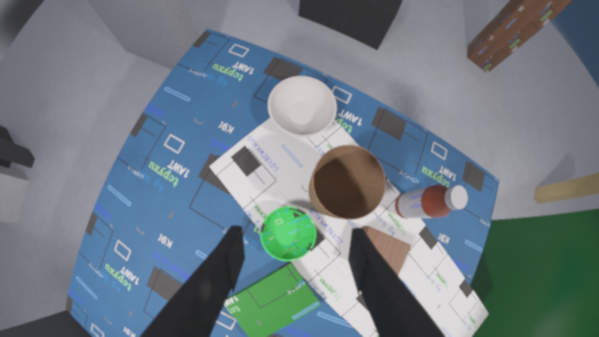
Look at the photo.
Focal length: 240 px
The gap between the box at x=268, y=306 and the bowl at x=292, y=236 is 6mm.
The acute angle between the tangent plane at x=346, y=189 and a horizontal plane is 0 deg.
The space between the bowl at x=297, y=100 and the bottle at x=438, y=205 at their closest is 173mm.
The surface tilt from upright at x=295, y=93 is 51 deg.
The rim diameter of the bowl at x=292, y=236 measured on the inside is 80mm.
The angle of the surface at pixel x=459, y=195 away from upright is 90 deg.
